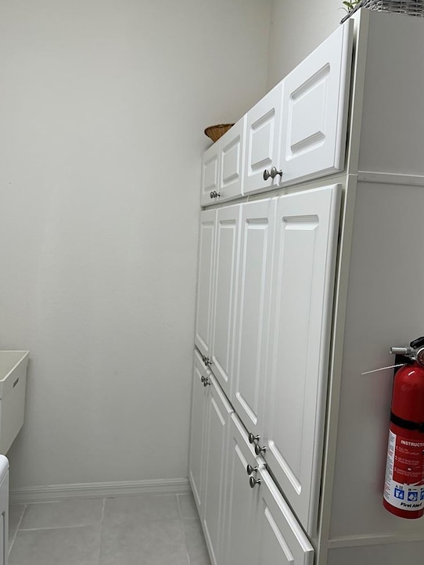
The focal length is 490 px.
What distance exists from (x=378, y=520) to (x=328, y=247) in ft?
2.03

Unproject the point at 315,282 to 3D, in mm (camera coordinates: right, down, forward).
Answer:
(228, -1, 1077)

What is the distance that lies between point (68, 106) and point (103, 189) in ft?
1.44

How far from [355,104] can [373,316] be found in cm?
43

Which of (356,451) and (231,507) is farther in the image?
(231,507)

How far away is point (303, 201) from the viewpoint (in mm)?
1153

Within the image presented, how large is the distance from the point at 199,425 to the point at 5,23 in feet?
7.09

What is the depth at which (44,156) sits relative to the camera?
2.48 meters

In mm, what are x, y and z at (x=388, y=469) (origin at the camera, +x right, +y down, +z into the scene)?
(373, 395, 1038)

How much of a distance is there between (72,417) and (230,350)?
125 centimetres

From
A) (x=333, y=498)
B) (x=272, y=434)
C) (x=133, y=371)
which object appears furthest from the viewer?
(x=133, y=371)

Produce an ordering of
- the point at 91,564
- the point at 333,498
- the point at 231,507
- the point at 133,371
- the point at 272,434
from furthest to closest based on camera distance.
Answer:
the point at 133,371 → the point at 91,564 → the point at 231,507 → the point at 272,434 → the point at 333,498

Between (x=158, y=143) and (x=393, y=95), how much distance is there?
1.75 metres

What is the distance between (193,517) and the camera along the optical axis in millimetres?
2557

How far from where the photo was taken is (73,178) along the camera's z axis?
2.51 metres

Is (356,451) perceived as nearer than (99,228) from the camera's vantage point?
Yes

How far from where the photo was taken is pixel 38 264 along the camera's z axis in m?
2.53

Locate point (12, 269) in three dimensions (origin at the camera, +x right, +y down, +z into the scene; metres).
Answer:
(-1.00, -0.07, 2.51)

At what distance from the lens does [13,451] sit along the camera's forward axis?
2622mm

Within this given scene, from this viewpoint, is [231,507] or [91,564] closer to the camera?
[231,507]

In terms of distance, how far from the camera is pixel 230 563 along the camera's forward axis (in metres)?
1.72

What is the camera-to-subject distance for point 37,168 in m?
2.48

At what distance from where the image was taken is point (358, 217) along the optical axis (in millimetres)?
997
